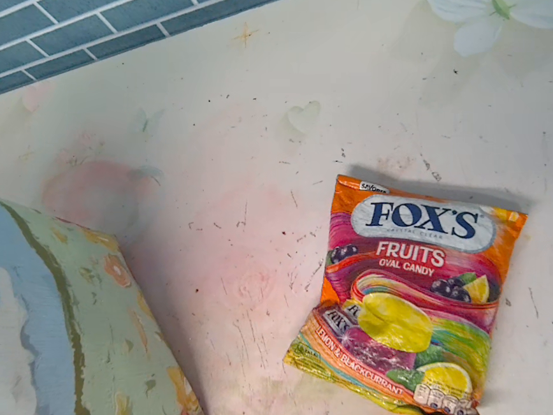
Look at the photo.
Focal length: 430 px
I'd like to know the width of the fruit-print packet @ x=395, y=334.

It's about 11.5 cm across.

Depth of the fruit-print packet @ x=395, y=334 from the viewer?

Around 27.5 cm.

